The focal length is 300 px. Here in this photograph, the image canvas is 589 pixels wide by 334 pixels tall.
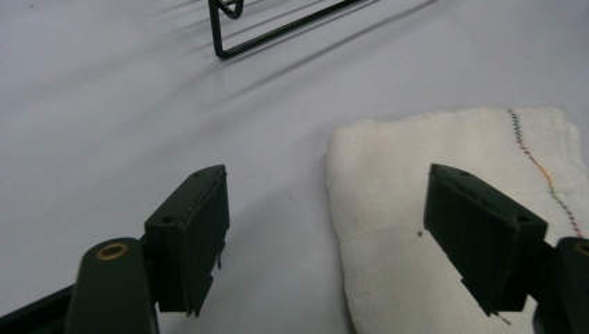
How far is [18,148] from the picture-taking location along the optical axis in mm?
128

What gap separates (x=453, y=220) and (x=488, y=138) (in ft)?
0.294

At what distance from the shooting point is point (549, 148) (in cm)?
15.2

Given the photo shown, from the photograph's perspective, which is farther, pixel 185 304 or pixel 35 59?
pixel 35 59

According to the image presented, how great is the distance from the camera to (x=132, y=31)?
0.167 m

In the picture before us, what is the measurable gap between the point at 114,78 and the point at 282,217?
0.110 metres

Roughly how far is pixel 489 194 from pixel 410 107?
108 millimetres

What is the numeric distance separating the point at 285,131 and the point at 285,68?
0.042m

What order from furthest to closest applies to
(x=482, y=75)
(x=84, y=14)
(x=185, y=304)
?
(x=482, y=75), (x=84, y=14), (x=185, y=304)

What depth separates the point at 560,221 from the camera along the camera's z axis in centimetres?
13.4

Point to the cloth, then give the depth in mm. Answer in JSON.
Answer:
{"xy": [391, 198], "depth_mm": 126}

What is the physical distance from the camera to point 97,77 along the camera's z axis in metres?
0.150

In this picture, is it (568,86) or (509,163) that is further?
(568,86)

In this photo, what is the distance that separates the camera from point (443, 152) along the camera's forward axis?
0.461ft

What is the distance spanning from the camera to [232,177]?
5.38 inches

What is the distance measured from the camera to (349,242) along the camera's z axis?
0.409 ft

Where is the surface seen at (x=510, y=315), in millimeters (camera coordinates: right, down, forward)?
(69, 48, 96)

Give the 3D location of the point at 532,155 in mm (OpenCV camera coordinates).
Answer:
(118, -6, 148)
